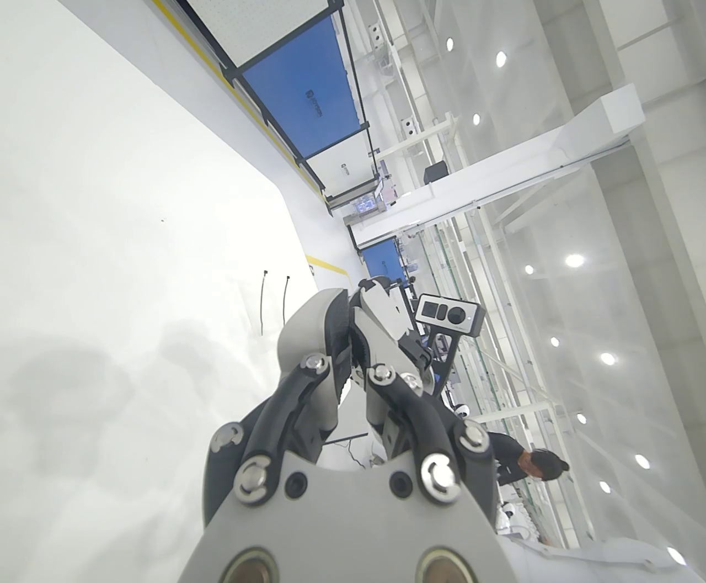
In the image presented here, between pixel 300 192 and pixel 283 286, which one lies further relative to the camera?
pixel 300 192

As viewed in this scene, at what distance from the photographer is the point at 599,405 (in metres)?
3.246

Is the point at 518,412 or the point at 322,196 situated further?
the point at 518,412

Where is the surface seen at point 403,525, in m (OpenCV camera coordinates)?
(0.012, 0.049, 0.056)

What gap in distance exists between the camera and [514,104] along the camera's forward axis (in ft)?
9.818

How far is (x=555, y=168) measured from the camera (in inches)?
100.53

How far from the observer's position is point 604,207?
2492 millimetres

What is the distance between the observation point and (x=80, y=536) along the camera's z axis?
0.456 feet

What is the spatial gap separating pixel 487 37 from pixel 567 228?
101.32 inches

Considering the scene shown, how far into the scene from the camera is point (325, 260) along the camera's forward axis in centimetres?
290.0

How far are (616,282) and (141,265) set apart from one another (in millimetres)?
3860

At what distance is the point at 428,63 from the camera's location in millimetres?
4098

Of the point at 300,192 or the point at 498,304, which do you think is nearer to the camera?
the point at 300,192

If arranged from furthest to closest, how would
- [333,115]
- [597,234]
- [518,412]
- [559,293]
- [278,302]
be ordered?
[518,412] → [559,293] → [597,234] → [333,115] → [278,302]

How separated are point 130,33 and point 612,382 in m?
5.044

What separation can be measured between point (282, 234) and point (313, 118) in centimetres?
236.6

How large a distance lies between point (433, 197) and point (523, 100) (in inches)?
56.52

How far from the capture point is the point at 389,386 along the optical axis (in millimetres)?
85

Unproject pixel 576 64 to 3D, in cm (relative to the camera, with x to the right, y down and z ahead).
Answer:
(212.4, -227.4, 218.1)

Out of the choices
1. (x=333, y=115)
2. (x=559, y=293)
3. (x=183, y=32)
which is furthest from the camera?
(x=559, y=293)

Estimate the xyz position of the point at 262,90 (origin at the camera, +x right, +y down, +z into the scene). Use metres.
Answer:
(-0.673, -1.700, 1.925)

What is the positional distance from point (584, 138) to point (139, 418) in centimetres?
337.7

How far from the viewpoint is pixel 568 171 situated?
256.8cm
